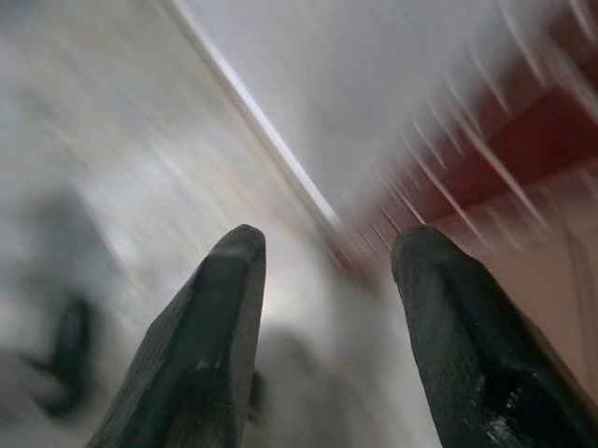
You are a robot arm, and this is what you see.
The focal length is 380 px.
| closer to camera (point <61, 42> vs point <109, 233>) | point <109, 233> |
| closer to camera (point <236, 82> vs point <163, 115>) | point <236, 82> |
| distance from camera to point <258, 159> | 69.6 cm |
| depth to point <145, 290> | 65.7 cm |
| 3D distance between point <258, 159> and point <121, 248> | 29.2 cm |
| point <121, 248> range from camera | 66.8 cm |
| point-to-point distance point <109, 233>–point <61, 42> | 45.4 cm |
